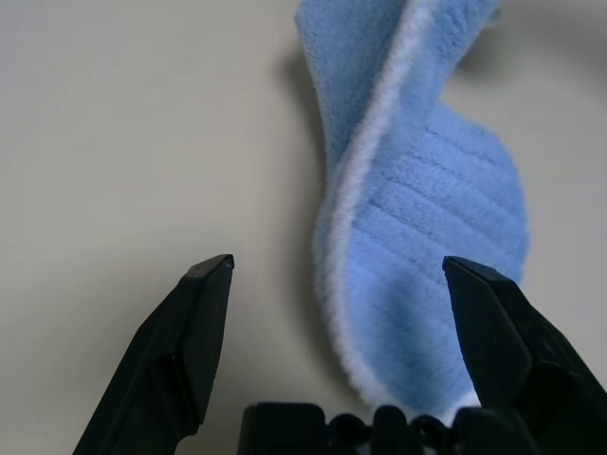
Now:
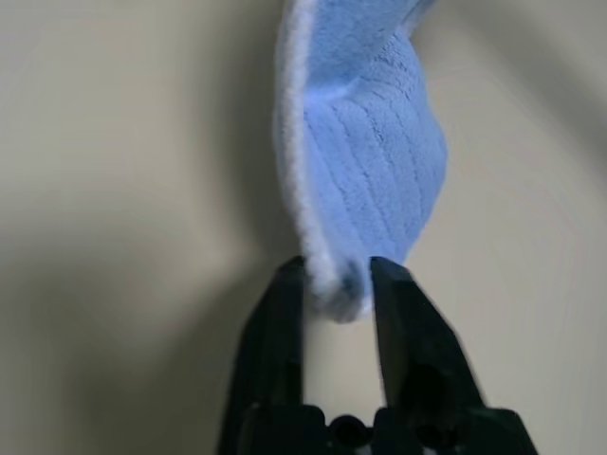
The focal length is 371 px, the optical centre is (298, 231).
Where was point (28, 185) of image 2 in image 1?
[137, 246]
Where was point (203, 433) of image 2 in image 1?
out of view
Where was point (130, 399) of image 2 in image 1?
[202, 436]
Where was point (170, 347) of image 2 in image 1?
[238, 391]
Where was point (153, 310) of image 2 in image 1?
[226, 356]
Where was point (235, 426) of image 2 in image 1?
on the gripper
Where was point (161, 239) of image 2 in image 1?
[236, 291]
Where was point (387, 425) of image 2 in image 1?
on the gripper
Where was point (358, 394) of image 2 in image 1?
out of view
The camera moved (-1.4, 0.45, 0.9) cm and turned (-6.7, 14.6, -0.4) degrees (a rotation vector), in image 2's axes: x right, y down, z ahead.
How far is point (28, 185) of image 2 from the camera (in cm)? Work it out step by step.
In image 1: (137, 246)
Lens distortion: small
Corrected for the turn = (137, 246) rotated by (6.7, -14.6, 0.4) degrees = (7, 199)
Parallax in x = 7 - 28 = -21 px
Pixels from centre = 7 - 298 = -291 px
Depth = (focal length * move right - pixels from centre * move ahead) / parallax = (371 * (-1.4) - (-291) * 0.9) / (-21) = (-519.4 - (-261.9)) / (-21) = -257.5 / (-21) = 12.3 cm
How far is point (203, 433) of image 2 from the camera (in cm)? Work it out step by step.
In image 1: out of view, so can't triangulate
Estimated depth ≈ 11.7 cm
